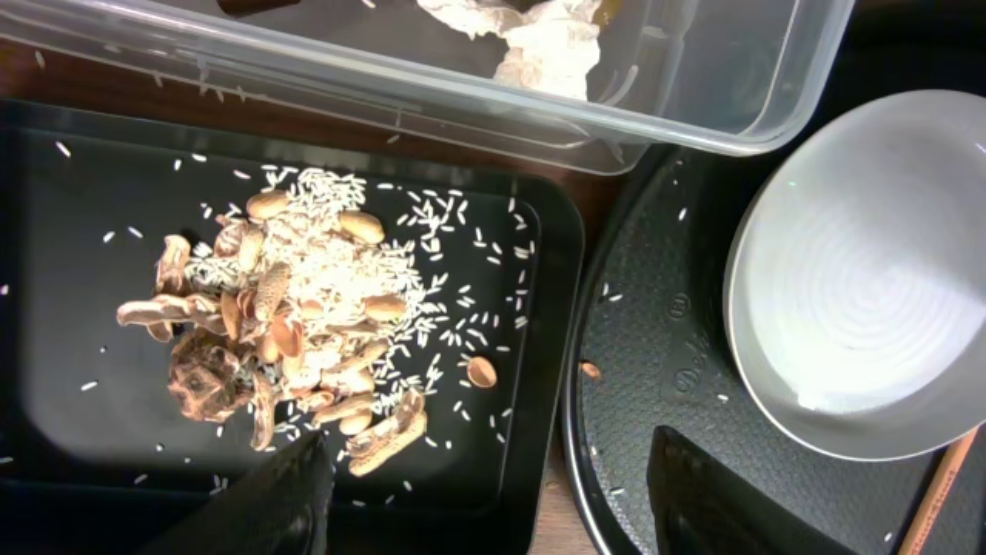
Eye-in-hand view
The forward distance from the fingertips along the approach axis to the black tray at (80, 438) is 106mm.
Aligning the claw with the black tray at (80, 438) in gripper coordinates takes 195mm left and 99mm down.
